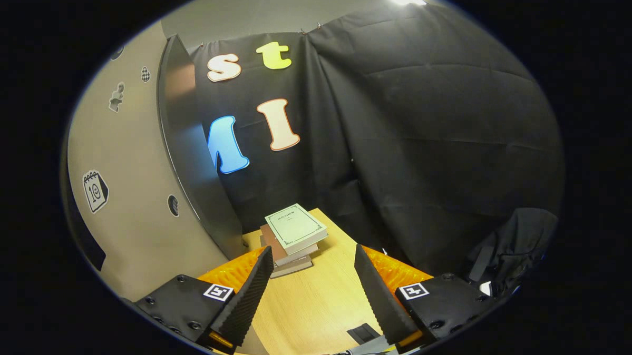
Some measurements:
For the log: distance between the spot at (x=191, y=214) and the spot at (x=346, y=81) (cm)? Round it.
91 centimeters
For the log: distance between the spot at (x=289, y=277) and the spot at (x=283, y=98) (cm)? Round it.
91 centimeters
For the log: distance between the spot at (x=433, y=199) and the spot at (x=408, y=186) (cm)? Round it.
14 centimeters
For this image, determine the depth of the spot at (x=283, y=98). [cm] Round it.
78 centimeters
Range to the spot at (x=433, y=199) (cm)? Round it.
61 centimeters
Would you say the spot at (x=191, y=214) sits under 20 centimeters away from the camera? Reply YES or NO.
NO
